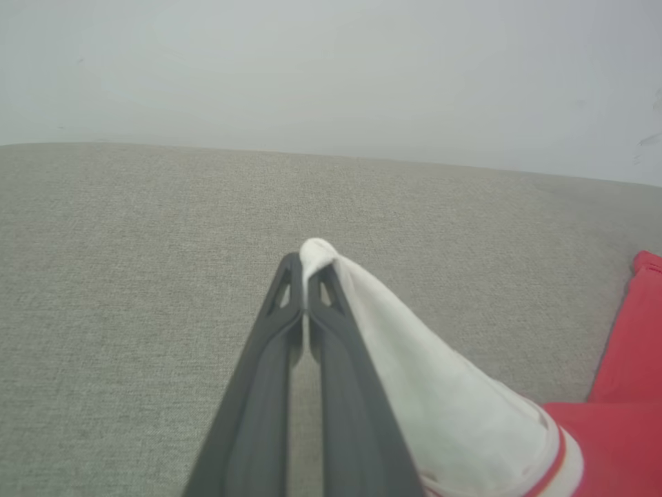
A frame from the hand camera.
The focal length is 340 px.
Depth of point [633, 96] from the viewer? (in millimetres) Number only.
613
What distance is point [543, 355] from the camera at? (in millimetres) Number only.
232
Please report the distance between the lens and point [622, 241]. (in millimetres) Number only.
358
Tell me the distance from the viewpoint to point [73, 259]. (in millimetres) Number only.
236
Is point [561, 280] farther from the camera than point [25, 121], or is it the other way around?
point [25, 121]
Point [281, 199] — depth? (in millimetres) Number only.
328
